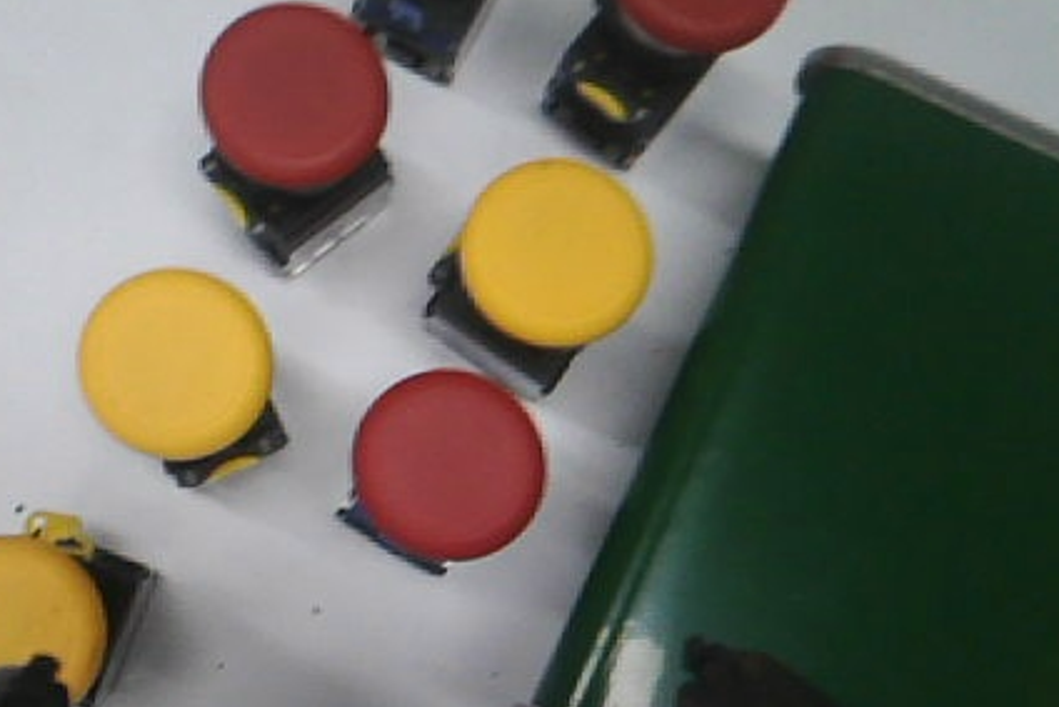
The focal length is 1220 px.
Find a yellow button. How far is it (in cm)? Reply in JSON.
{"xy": [6, 623], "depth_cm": 23.3}
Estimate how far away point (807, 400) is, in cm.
24.8
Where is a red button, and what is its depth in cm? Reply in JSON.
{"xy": [448, 460], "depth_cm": 23.8}
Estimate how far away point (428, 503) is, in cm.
23.7
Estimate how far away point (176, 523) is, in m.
0.311
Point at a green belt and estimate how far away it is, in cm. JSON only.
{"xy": [917, 410], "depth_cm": 24.9}
